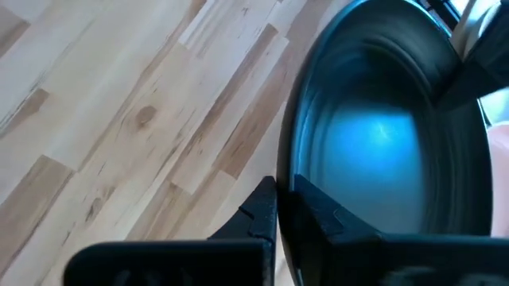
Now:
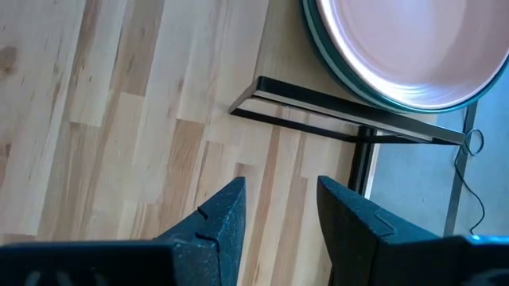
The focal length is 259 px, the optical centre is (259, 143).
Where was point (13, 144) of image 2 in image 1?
[117, 189]
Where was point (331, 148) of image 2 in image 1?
hidden
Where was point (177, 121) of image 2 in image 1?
hidden
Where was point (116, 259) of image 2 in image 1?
on the gripper
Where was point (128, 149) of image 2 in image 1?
[206, 220]
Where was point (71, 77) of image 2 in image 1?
[187, 145]
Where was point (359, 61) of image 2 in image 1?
hidden
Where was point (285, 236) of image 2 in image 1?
out of view
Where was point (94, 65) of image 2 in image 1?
[208, 141]
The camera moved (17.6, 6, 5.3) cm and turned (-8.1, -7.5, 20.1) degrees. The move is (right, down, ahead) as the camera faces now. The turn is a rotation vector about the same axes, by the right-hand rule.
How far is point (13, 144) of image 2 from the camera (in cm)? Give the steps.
Same point in image 1: (117, 189)
Lens distortion: small
Corrected for the turn = (117, 189) rotated by (8.1, 7.5, -20.1) degrees = (177, 188)
Disparity in x = 177 − 13 = 164 px
Pixels from centre = 177 − 259 = -82 px
Depth = (focal length × move right − pixels from centre × move ahead) / disparity = (259 × 17.6 − (-82) × 5.3) / 164 = (4558.4 − (-434.6)) / 164 = 4993 / 164 = 30.4 cm
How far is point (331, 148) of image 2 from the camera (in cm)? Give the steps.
Same point in image 1: hidden, so can't triangulate
Depth ≈ 40.3 cm
